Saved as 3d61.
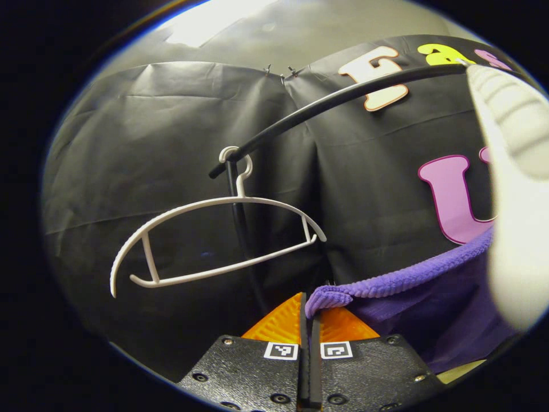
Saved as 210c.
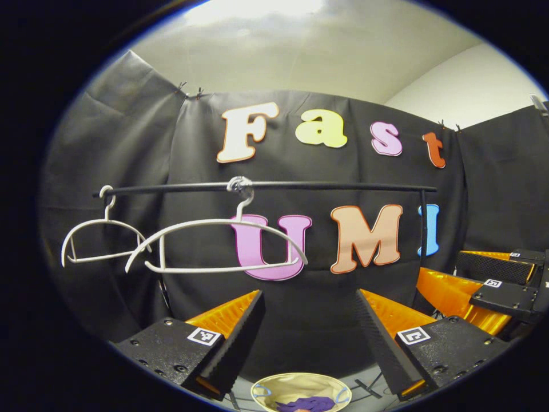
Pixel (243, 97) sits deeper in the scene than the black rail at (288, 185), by 41.4 centimetres.
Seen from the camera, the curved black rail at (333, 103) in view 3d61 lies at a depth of 15.8 centimetres.
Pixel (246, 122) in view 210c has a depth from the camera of 71.0 centimetres.
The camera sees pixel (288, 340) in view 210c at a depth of 58.6 centimetres.
